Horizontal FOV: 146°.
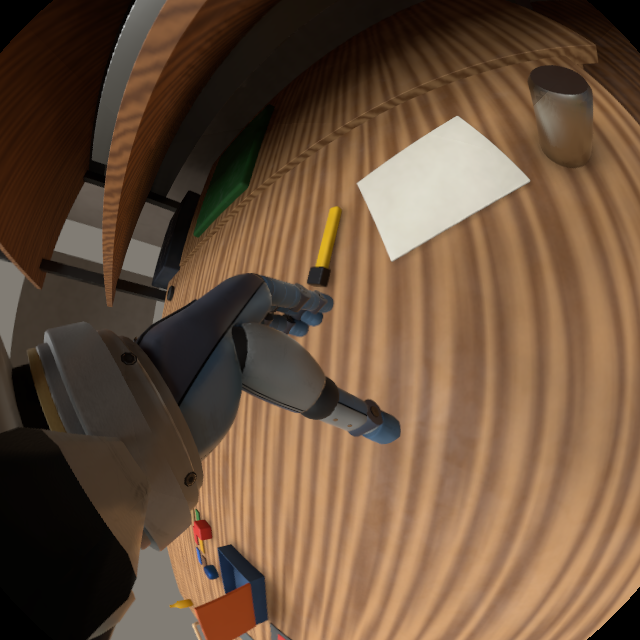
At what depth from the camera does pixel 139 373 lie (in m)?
0.04

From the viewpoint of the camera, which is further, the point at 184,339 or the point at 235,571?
the point at 235,571

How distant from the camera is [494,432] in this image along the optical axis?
191mm

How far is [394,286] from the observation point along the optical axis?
31.1 centimetres

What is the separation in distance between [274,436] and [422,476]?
27.5cm

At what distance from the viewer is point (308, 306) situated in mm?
159

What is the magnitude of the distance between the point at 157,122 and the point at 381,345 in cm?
69.6

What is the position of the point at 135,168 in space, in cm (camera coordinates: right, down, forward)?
(-47.8, -39.3, 44.2)

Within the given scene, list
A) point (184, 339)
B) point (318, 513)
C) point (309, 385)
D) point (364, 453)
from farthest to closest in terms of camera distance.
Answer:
point (318, 513) → point (364, 453) → point (309, 385) → point (184, 339)

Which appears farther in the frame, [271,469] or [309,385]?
[271,469]

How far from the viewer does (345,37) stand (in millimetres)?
836

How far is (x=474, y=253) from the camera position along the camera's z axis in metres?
0.24

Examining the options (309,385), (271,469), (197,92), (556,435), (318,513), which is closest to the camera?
(309,385)

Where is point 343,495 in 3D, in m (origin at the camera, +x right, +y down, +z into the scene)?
(0.033, 0.248, 0.294)

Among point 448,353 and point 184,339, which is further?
point 448,353

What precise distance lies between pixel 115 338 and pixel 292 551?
51.2 cm

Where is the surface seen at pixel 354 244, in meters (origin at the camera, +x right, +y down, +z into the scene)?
(0.053, -0.116, 0.373)

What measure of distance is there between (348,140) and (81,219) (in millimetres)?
4531

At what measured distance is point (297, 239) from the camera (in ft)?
1.58

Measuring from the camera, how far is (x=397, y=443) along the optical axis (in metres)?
0.26

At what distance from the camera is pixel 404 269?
305mm

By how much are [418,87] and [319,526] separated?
84.2cm

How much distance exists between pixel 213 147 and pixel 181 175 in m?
0.59
